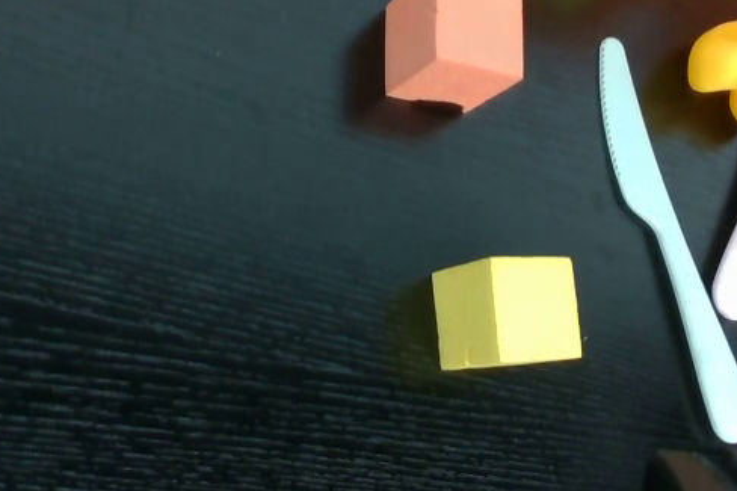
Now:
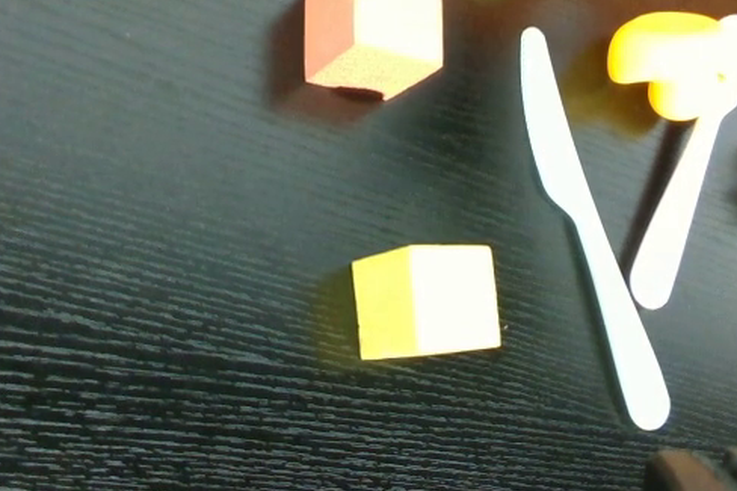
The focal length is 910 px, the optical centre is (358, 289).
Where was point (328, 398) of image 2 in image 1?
[409, 408]
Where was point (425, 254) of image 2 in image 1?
[505, 266]
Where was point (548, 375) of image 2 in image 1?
[629, 387]
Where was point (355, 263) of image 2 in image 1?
[435, 275]
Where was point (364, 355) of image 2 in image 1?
[444, 366]
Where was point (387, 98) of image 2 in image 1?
[466, 111]
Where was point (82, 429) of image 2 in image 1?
[175, 436]
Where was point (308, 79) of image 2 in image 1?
[389, 93]
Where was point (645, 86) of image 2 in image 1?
[726, 95]
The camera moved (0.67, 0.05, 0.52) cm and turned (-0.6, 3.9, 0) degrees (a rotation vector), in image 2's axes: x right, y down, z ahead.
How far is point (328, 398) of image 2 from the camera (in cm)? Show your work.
In image 1: (409, 408)
Lens distortion: small
With the camera's turn undone = (409, 408) rotated by (0.6, -3.9, 0) degrees = (347, 398)
Disparity in x = 347 - 328 = 19 px
Pixels from centre = 347 - 358 = -11 px
Depth = (focal length * move right - pixels from centre * move ahead) / disparity = (910 * 0.67 - (-11) * 0.52) / 19 = (609.7 - (-5.72)) / 19 = 615.42 / 19 = 32.4 cm
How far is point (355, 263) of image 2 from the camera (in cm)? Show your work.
In image 1: (435, 275)
Lens distortion: small
With the camera's turn undone = (435, 275) rotated by (0.6, -3.9, 0) degrees = (373, 266)
Disparity in x = 373 - 355 = 18 px
Pixels from centre = 373 - 358 = 15 px
Depth = (focal length * move right - pixels from centre * move ahead) / disparity = (910 * 0.67 - 15 * 0.52) / 18 = (609.7 - 7.8) / 18 = 601.9 / 18 = 33.4 cm
